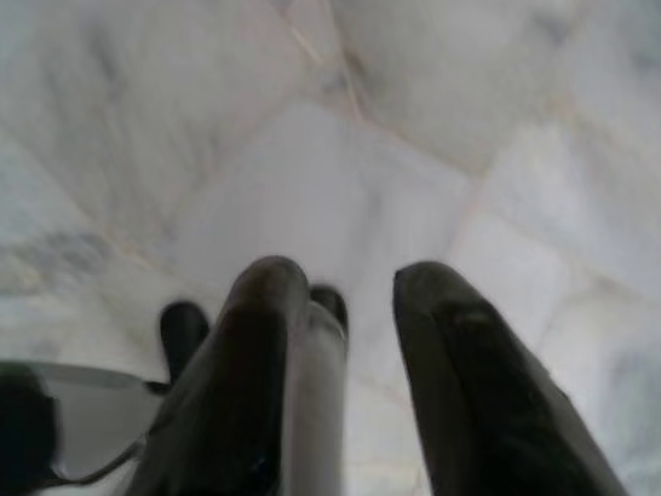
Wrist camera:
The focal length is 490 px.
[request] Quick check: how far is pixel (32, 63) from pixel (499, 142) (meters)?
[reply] 0.632 meters
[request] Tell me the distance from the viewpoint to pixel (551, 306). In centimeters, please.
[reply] 61.1 centimeters
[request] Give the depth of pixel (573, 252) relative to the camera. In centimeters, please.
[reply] 60.8 centimeters
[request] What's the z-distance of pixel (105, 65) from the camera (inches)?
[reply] 25.9 inches
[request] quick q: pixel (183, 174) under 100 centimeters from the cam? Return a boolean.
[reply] true
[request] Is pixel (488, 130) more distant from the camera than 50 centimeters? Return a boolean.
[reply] true
